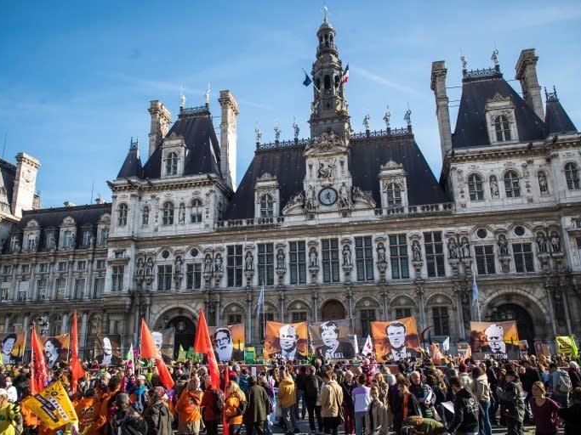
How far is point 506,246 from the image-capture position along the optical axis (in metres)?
36.8

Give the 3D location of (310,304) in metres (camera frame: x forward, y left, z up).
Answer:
(38.48, -1.59, -6.83)

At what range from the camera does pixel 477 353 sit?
94.6ft

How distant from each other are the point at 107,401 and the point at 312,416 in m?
7.64

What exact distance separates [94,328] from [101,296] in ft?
10.2

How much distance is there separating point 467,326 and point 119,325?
27.7 m

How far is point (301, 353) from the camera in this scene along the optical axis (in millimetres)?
29347

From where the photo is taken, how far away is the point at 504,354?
93.1 ft

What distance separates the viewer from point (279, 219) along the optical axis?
4133cm

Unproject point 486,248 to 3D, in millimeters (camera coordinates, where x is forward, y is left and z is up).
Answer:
(37211, -14708, -2336)

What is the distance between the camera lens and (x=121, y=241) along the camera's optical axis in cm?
4333

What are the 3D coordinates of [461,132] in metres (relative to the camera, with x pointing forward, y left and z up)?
(41.58, -14.38, 7.12)

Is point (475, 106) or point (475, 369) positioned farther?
point (475, 106)

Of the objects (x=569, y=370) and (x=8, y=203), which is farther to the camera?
(x=8, y=203)

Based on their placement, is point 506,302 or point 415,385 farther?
point 506,302

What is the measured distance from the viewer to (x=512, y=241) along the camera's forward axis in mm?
36967

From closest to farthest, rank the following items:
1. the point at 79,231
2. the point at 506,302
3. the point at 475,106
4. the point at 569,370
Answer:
the point at 569,370 → the point at 506,302 → the point at 475,106 → the point at 79,231

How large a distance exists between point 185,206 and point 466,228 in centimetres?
2390

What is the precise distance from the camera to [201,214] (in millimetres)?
43567

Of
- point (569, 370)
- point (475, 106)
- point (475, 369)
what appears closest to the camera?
point (475, 369)

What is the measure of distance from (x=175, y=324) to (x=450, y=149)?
27625 mm

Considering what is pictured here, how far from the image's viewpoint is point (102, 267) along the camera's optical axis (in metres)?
49.7

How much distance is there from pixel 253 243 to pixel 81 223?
23.3 m
